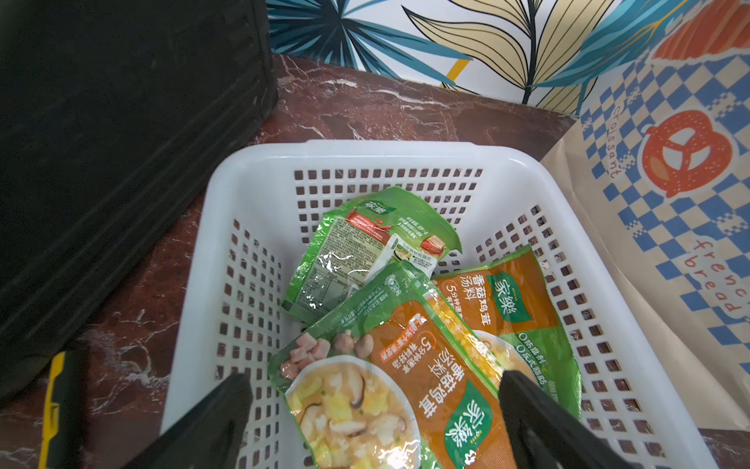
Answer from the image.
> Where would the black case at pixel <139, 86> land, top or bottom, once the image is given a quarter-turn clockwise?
top
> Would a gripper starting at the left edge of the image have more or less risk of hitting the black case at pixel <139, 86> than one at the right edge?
more
